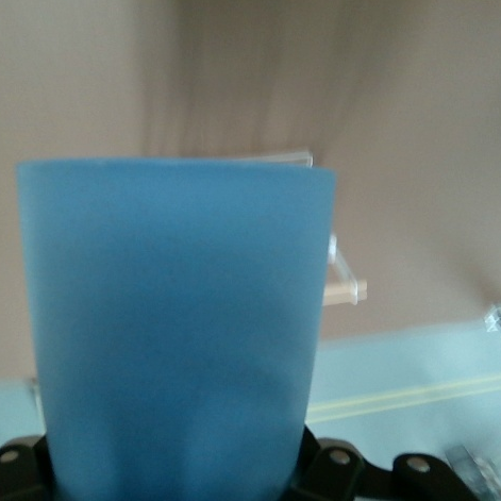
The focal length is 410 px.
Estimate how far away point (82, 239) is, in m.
0.075
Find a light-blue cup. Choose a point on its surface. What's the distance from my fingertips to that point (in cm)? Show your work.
Where the fingertips would meet: pixel (186, 406), depth ≈ 16.4 cm
Light-blue cup: pixel (174, 272), depth ≈ 7.5 cm
Ahead = object depth − fingertip depth = 7.5 − 16.4 = -8.9 cm
Right of the fingertips ≈ 0.3 cm
Down from the fingertips ≈ -5.8 cm
Total distance = √(ahead² + right² + down²) = √((-8.9)² + 0.3² + (-5.8)²) = 10.6 cm
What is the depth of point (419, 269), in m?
0.728
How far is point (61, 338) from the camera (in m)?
0.084
